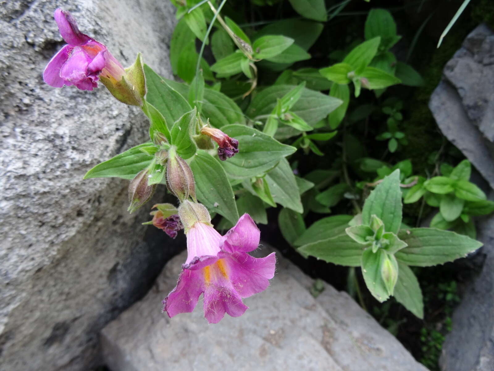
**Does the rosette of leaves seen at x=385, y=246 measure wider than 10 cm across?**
No

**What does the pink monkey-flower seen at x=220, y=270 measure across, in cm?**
3.8 cm

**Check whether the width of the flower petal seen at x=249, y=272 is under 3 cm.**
Yes

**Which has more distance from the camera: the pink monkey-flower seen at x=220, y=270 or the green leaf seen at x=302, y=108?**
The green leaf

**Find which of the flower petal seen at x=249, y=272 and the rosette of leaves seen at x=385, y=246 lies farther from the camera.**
The rosette of leaves

